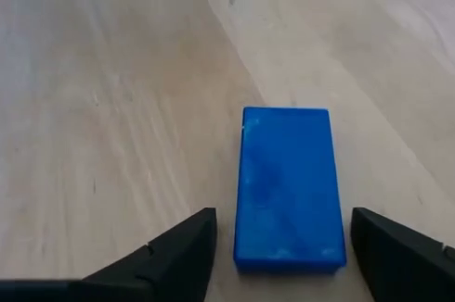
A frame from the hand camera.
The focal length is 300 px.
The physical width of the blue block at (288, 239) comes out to 33 millimeters.
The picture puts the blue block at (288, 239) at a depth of 94 millimeters.
